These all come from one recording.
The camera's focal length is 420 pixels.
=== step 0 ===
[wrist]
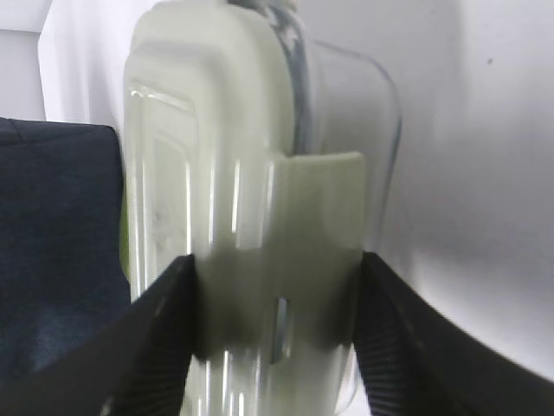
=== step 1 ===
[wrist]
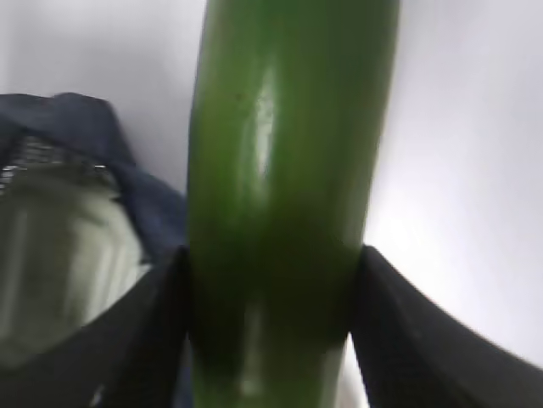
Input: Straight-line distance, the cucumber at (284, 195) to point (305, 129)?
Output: 1.5 cm
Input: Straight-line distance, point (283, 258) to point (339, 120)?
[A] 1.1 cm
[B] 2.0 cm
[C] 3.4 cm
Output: [C]
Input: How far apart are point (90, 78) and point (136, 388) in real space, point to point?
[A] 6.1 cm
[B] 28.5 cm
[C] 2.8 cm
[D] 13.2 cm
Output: [B]
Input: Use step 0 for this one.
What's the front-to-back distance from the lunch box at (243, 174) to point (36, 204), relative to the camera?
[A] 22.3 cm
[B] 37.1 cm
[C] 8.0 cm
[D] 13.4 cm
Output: [A]
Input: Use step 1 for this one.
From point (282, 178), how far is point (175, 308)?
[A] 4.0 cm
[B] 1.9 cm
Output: [A]
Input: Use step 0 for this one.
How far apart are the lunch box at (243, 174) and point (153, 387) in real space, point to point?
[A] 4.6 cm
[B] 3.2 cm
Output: [A]
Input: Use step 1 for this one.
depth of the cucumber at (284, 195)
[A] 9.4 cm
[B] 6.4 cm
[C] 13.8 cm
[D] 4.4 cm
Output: [A]
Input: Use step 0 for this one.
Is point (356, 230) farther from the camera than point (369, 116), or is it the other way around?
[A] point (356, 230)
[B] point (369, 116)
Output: [B]
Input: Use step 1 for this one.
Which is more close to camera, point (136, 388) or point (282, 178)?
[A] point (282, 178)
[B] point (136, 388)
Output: [B]
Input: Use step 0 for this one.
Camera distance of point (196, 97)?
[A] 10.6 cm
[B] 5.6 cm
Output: [A]
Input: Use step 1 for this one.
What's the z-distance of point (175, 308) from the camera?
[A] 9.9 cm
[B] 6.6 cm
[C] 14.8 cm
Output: [A]
